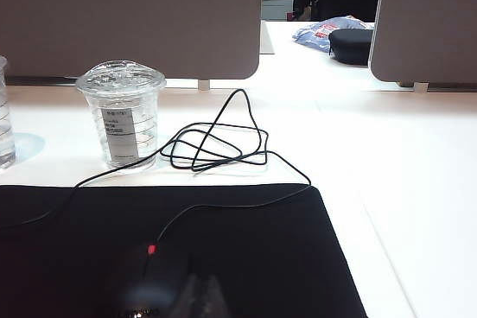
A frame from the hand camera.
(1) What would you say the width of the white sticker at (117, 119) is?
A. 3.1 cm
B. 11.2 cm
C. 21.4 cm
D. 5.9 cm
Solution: A
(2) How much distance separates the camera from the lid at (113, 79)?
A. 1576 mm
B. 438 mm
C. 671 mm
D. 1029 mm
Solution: B
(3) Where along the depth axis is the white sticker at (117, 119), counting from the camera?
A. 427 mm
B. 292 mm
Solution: A
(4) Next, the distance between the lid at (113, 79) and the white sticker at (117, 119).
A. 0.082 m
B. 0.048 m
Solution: B
